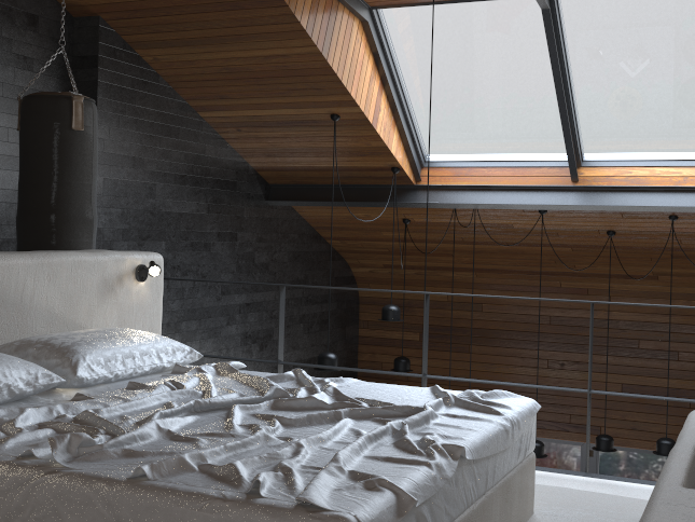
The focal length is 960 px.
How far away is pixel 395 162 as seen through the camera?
765 centimetres

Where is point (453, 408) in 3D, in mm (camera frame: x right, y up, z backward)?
(366, -510, -3337)

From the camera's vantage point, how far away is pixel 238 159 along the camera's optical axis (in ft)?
26.4

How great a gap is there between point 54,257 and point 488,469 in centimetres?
208

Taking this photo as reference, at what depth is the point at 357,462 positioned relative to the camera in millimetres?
2487

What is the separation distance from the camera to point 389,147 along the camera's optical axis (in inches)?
293

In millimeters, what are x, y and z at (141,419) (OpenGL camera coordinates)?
(-639, -489, -2965)

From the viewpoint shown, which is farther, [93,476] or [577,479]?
[577,479]

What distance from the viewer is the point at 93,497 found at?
2.24m

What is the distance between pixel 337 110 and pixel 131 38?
5.08 feet

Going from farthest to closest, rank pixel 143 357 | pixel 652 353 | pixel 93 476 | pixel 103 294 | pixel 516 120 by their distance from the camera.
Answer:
pixel 652 353 → pixel 516 120 → pixel 103 294 → pixel 143 357 → pixel 93 476

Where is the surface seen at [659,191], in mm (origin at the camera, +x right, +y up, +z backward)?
(2361, 527, -7264)

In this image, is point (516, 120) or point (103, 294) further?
point (516, 120)

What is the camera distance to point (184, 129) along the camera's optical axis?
7.27m

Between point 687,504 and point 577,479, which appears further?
point 577,479

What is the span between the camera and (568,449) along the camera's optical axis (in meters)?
10.2

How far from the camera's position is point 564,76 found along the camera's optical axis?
6870mm

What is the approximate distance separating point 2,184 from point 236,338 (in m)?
2.83

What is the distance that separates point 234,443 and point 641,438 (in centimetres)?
769

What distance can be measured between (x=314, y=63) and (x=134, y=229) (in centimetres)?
173

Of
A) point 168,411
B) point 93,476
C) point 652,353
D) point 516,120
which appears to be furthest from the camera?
point 652,353

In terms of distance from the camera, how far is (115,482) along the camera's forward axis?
88.1 inches

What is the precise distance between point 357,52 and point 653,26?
6.65ft
